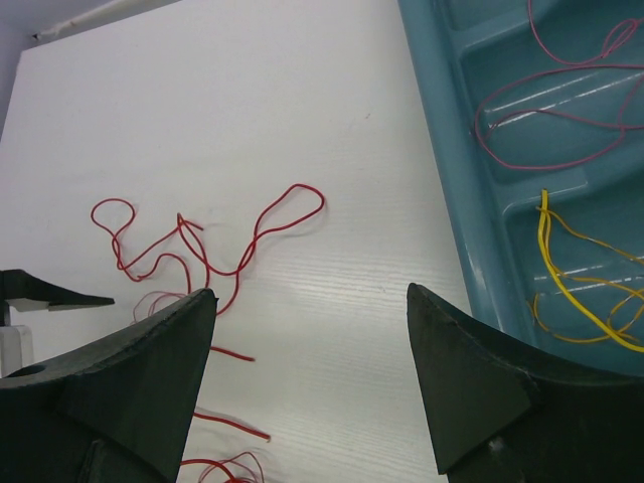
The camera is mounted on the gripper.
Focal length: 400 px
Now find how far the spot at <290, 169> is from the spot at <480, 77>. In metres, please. Straight line: 0.184 m.
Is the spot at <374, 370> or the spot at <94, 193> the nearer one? It looks like the spot at <374, 370> is nearer.
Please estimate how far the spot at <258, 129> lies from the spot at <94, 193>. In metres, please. Somewhere around 0.257 m.
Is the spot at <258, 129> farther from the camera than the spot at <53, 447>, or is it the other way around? That would be the spot at <258, 129>.
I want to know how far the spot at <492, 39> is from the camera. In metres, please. Roughly 0.270 m.
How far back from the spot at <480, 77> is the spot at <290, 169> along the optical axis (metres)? 0.097 m more distance.
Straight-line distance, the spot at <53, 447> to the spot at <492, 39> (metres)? Straight line: 0.313 m.
